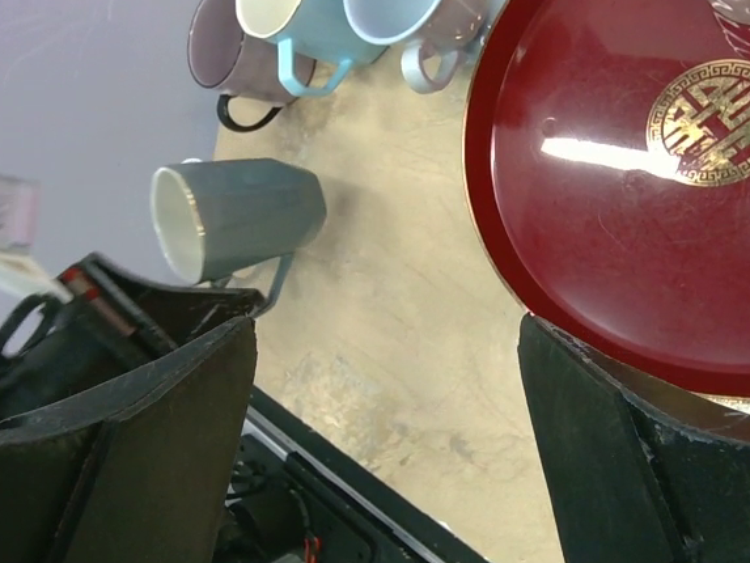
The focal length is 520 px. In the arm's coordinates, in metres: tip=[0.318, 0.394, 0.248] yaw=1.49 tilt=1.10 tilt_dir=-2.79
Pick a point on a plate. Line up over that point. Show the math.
Plate: at (615, 206)
Going straight down, the gripper lands at: (617, 313)
Gap right in the picture: about 0.002 m
Gap up in the picture: about 0.066 m
Picture right, in the arm's axes = (cos(yaw), sin(yaw)) = (cos(1.49), sin(1.49)) = (0.081, 0.997)
Picture up, in the arm's axes = (-sin(yaw), cos(yaw)) = (-0.997, 0.081)
Move = gap right * picture right + gap up * picture up = 0.002 * (0.081, 0.997) + 0.066 * (-0.997, 0.081) = (-0.066, 0.007) m
New position = tip + move = (0.318, 0.394) + (-0.066, 0.007) = (0.252, 0.401) m
Length of the move = sqrt((-0.066)^2 + 0.007^2) = 0.066 m
Lined up to begin with (within 0.02 m)? 0.066 >= 0.02, so no
